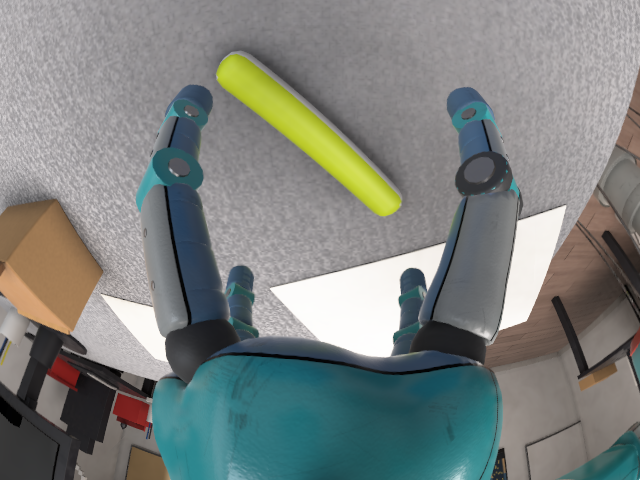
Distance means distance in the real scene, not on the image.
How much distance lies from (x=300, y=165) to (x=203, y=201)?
9.8 centimetres

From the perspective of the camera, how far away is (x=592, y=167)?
7.01 inches

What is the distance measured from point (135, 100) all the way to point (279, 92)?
0.12 m

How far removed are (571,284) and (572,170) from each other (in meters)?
2.33

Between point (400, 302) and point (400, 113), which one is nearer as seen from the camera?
point (400, 302)

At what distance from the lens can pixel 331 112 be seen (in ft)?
0.58

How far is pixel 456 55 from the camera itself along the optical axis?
139mm

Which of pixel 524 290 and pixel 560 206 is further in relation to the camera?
pixel 524 290

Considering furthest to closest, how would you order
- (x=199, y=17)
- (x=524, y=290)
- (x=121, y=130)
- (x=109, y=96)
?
(x=524, y=290)
(x=121, y=130)
(x=109, y=96)
(x=199, y=17)

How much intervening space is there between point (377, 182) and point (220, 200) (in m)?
0.14

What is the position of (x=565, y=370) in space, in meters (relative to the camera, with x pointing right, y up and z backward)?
(3.597, -1.912, -2.527)

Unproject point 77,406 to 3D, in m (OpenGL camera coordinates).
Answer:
(-1.842, -1.265, -1.210)

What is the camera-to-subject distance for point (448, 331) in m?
0.04

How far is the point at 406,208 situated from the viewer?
233 mm

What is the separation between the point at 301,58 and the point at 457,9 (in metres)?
0.11

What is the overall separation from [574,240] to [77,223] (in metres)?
2.19

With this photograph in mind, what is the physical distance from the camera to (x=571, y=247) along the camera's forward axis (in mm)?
1272

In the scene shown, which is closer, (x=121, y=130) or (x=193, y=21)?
(x=193, y=21)

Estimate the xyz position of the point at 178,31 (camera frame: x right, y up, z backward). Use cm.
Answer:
(-9.6, 14.2, -13.0)

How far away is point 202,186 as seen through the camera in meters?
0.22

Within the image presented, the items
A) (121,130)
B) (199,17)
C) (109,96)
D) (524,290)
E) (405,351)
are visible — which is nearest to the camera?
(405,351)

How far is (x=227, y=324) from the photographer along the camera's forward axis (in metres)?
0.05

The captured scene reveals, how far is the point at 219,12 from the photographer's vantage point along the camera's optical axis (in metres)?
0.12
